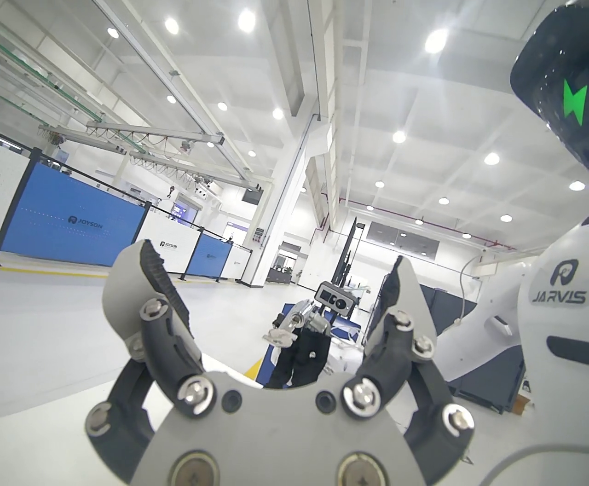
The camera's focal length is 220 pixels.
Figure out whether the spot at pixel (514,270) or the spot at pixel (59,370) is nearer the camera.
a: the spot at pixel (514,270) b: the spot at pixel (59,370)
Answer:
a
How much distance separates the camera from the spot at pixel (300,206)?
a: 17.31 meters b: 8.00 meters
Answer:
b
I want to know how far the spot at pixel (453,202) is from the spot at pixel (132,78).
a: 9.40 meters b: 6.39 meters
Answer:
a
Could you estimate how far the spot at pixel (132,78) is from the camera?
a: 3.09 meters b: 5.51 meters
Answer:
b
Please report the distance between the lens and the spot at pixel (115,440).
a: 0.04 meters b: 0.07 meters
Answer:
b
